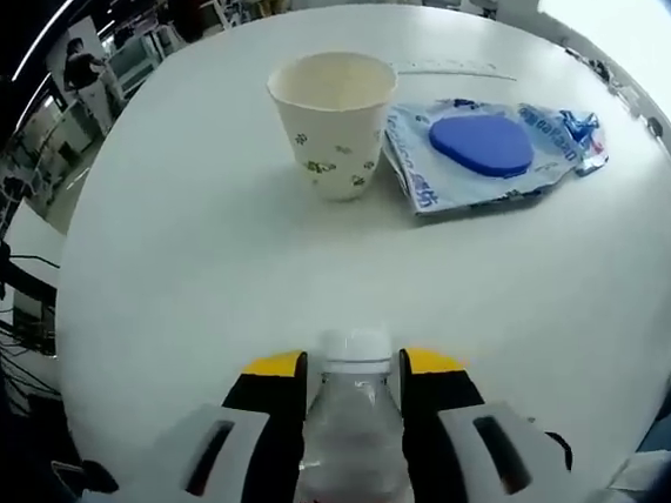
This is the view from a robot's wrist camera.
<question>Depth check: which is nearer the camera, the surface at x=370, y=363 or the surface at x=205, y=343?
a. the surface at x=205, y=343
b. the surface at x=370, y=363</question>
<answer>b</answer>
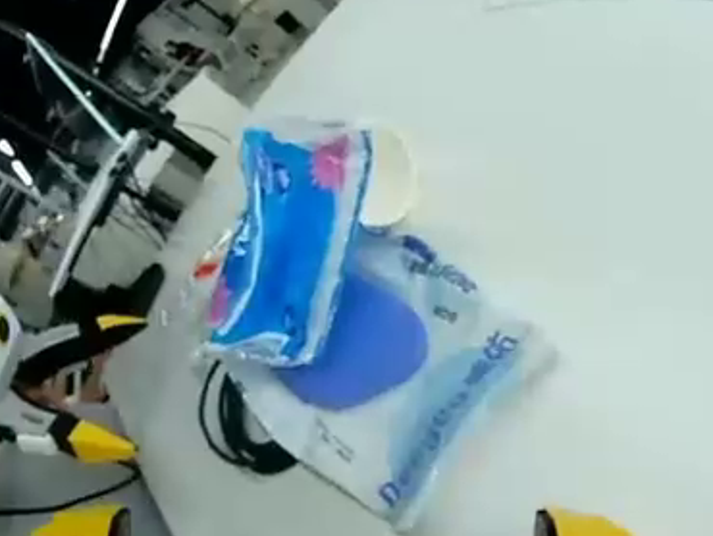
<question>Depth check: which is nearer the camera, the surface at x=577, y=147 or the surface at x=60, y=62?
a. the surface at x=577, y=147
b. the surface at x=60, y=62</question>
<answer>a</answer>
